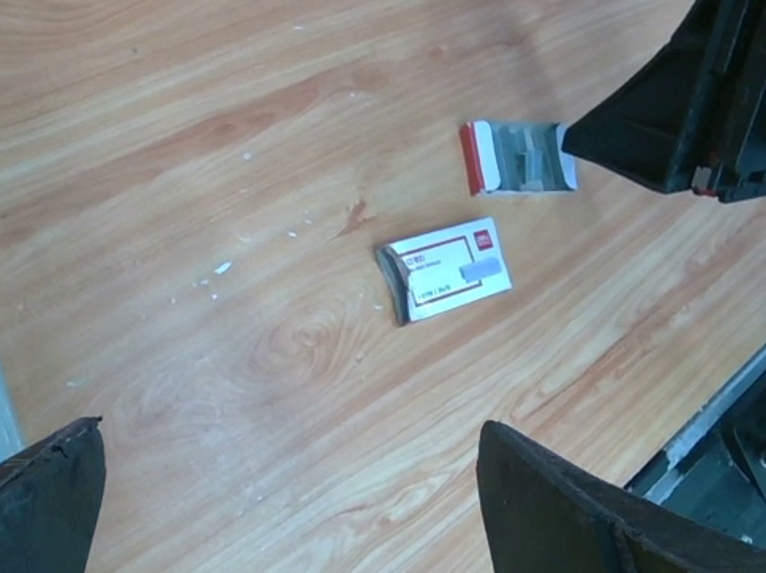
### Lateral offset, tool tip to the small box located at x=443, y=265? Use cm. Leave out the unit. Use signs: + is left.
-7.3

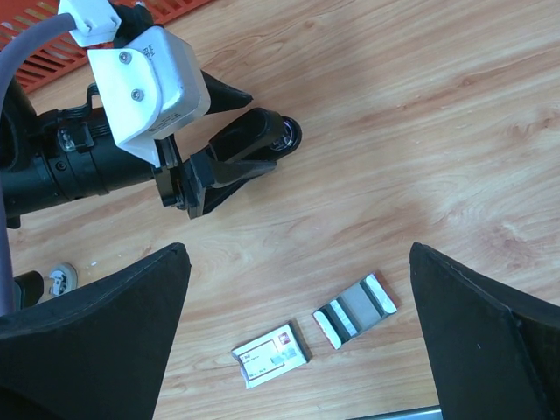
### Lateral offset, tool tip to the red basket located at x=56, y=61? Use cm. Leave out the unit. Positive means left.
27.3

